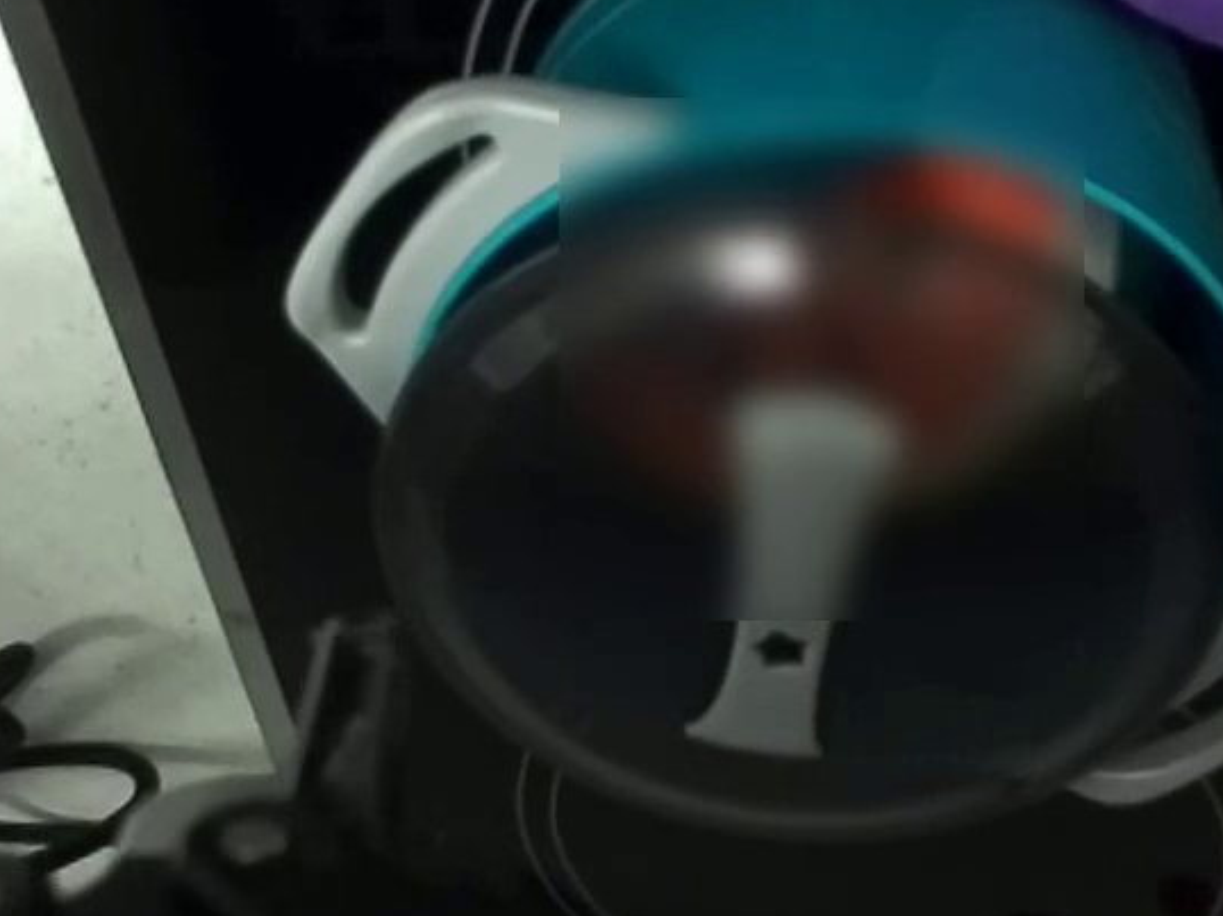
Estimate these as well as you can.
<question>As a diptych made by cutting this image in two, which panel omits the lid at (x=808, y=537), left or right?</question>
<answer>left</answer>
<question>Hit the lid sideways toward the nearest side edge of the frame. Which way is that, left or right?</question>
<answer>right</answer>
